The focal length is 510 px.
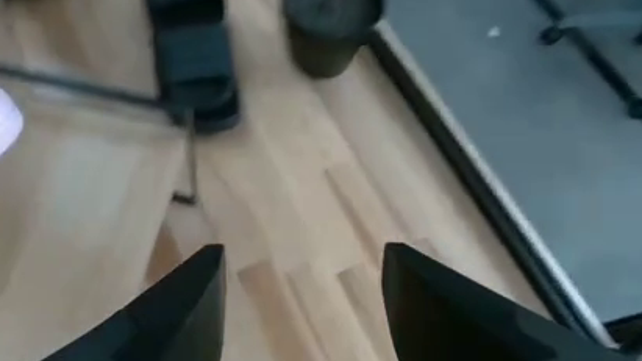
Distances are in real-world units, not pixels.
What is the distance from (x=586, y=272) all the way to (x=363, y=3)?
1.33 metres

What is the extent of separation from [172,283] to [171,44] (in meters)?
0.53

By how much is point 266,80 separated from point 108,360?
59.2 cm

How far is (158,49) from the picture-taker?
56.2 cm

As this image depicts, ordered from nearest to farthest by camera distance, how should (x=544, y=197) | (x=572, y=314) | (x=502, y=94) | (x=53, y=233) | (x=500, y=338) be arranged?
(x=500, y=338) → (x=53, y=233) → (x=572, y=314) → (x=544, y=197) → (x=502, y=94)

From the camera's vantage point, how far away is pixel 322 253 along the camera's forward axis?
541mm

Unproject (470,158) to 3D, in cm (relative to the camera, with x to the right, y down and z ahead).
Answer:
(17.0, -2.5, 60.9)

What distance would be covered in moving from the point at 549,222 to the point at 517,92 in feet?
1.63

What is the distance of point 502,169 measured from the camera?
1.72 meters

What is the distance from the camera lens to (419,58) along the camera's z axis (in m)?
1.88

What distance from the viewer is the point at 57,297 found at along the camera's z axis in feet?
1.09

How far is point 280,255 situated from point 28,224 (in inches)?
9.98

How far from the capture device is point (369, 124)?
0.62 metres

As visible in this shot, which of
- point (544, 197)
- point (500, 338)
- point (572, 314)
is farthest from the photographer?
point (544, 197)

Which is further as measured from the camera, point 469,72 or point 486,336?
point 469,72

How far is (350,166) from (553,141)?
4.683ft

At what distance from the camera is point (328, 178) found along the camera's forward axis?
0.58m

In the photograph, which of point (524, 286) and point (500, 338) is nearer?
point (500, 338)

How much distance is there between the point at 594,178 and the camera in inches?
69.33

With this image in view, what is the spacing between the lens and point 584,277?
5.216 feet

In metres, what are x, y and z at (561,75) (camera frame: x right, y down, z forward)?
(0.868, -0.383, 1.951)

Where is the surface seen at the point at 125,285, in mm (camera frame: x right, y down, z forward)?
(-139, 74, 346)

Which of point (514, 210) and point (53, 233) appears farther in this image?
point (514, 210)
